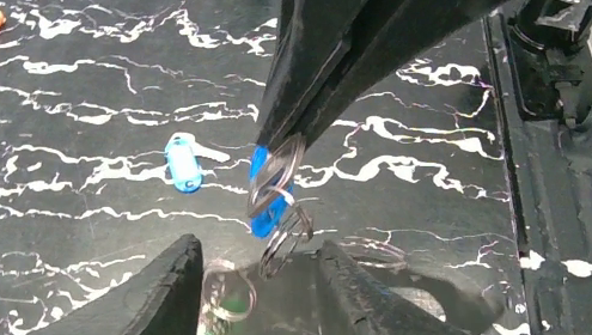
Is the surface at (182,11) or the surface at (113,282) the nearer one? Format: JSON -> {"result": "surface at (113,282)"}
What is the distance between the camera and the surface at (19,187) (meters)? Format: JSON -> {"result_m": 0.397}
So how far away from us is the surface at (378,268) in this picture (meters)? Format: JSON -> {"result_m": 0.367}
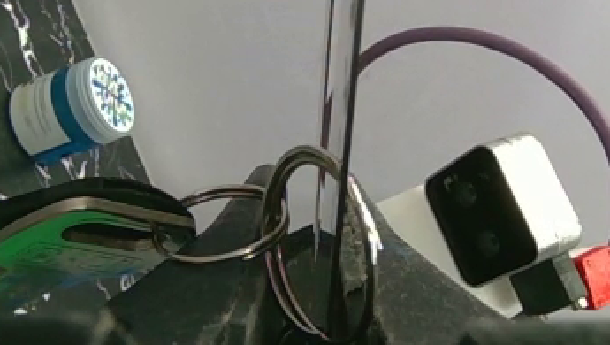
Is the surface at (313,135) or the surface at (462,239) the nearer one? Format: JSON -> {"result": "surface at (462,239)"}
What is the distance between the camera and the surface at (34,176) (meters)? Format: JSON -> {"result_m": 0.573}
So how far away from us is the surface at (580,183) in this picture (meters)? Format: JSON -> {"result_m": 0.741}
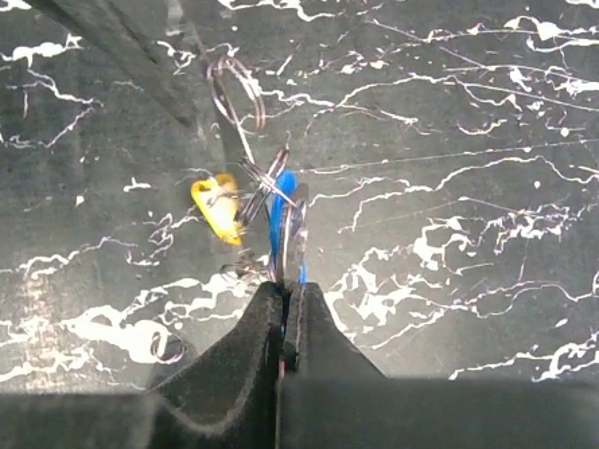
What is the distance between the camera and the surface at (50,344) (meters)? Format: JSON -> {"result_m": 0.349}
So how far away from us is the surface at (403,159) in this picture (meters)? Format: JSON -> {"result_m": 0.404}
